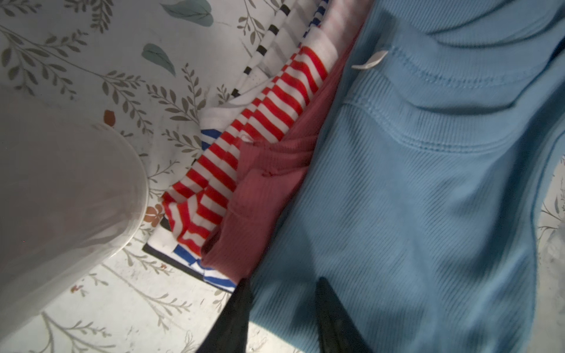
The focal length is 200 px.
Give the distance from the end effector fingertips to the pink garment at (238, 256). Tell me briefly.
=> From the end effector fingertips to the pink garment at (238, 256) it is 3 cm.
